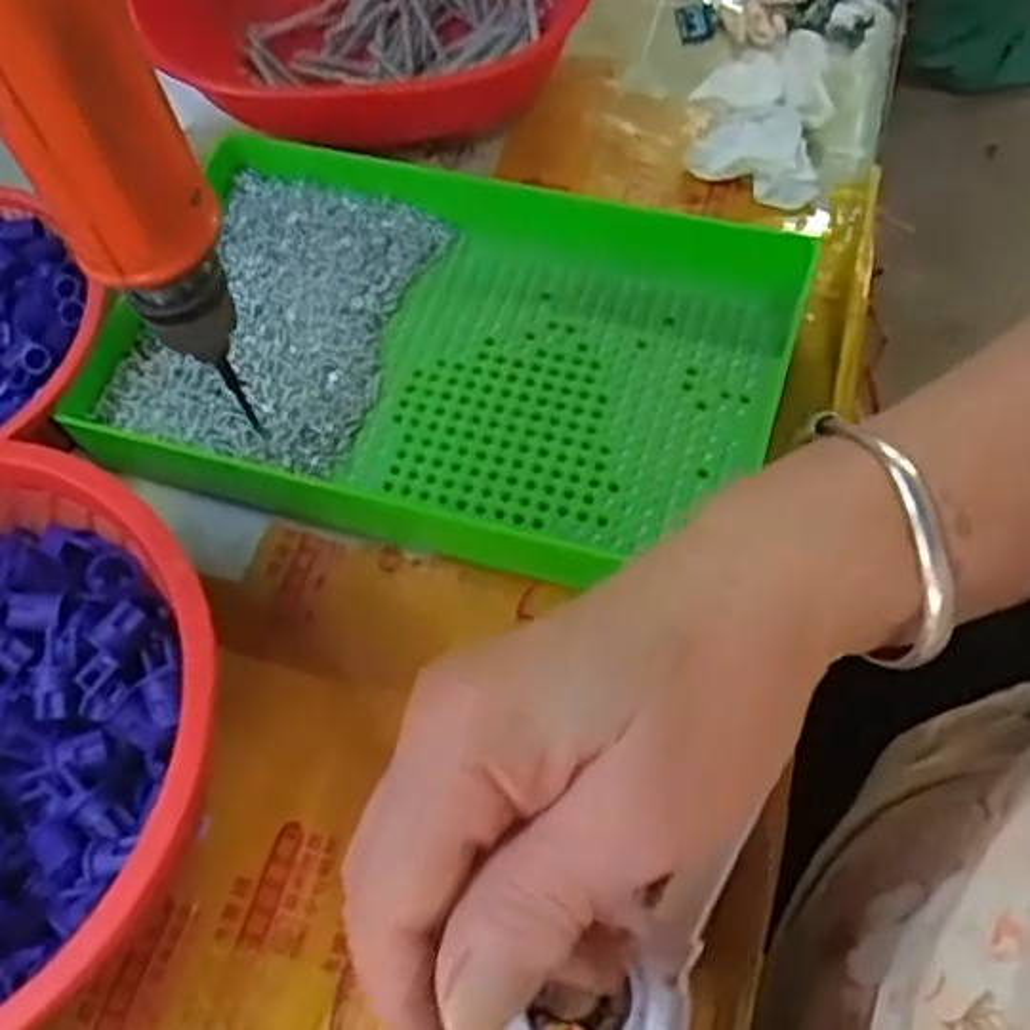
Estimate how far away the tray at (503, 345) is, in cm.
39.7
